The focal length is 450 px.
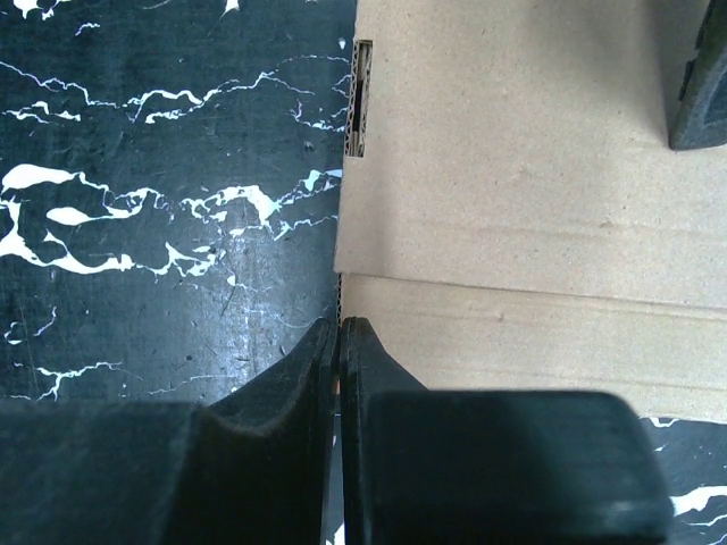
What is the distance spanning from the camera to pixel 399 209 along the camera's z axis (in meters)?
0.115

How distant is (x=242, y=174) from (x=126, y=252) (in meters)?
0.053

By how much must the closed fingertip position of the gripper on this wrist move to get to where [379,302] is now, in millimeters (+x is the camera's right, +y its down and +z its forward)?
(12, -9, -23)

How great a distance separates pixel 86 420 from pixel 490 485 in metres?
0.030

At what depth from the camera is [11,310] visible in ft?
0.551

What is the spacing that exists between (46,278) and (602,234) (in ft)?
0.629

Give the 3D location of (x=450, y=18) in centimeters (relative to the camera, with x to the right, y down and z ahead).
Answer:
(2.2, -6.6, 11.3)

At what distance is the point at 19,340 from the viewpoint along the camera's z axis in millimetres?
169

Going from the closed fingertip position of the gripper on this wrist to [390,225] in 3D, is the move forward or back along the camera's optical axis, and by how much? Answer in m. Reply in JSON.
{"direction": "back", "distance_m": 0.034}

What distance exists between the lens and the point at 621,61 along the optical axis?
116mm

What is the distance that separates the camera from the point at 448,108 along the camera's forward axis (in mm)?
113

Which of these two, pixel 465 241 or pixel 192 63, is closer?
pixel 465 241

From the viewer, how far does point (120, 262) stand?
0.550 feet

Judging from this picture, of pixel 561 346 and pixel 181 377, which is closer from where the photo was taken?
pixel 561 346

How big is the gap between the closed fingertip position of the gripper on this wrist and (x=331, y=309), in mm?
22

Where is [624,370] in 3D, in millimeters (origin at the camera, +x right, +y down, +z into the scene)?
(79, 29, 135)

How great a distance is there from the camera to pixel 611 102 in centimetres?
11.7

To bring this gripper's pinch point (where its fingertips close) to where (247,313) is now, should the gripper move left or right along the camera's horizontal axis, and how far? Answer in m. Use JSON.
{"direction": "left", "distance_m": 0.037}

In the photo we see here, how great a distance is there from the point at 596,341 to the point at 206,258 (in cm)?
13.6

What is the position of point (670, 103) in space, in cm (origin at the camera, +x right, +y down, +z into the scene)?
(8.3, -4.7, 11.9)

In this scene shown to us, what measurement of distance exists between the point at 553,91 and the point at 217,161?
11.6cm

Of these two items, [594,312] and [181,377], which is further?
[181,377]

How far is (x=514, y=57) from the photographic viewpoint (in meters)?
0.114

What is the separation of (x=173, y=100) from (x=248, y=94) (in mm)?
28

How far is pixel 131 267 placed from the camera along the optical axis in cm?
16.8
